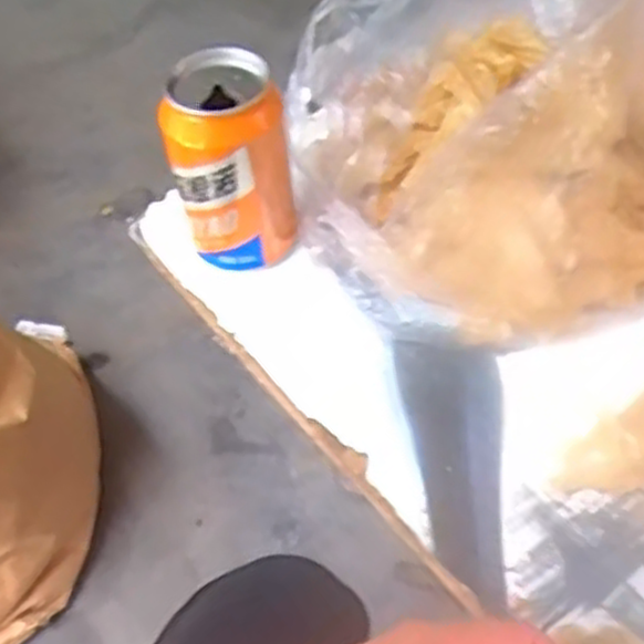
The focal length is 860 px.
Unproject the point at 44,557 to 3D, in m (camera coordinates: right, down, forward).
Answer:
(-0.277, 0.234, 0.845)

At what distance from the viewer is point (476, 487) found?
0.42 metres

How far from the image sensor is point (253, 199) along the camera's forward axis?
1.551ft

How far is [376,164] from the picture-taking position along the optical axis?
50.8 centimetres

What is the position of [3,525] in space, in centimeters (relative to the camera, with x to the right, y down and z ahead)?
(-29.5, 18.8, 78.6)

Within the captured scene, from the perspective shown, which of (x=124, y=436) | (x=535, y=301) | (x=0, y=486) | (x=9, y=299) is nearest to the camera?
(x=535, y=301)

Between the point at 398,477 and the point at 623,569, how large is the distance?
110 millimetres

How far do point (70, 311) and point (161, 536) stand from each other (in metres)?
0.44

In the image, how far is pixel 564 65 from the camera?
17.24 inches

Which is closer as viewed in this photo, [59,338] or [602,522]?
[602,522]

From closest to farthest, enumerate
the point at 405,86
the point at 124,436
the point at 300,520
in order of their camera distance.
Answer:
the point at 405,86, the point at 300,520, the point at 124,436

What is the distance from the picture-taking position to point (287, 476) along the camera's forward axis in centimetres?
100.6

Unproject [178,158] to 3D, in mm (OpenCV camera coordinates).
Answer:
(-77, -87, 466)

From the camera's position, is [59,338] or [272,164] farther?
[59,338]

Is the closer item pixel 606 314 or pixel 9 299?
pixel 606 314

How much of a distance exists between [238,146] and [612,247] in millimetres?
202

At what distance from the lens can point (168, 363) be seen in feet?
3.78

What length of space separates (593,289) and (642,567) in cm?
14.6

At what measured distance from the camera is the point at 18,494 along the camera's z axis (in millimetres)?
778

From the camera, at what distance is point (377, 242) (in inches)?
18.03

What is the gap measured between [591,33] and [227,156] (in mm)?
192

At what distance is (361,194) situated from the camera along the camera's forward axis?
0.51 metres

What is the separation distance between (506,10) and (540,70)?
14.9 cm
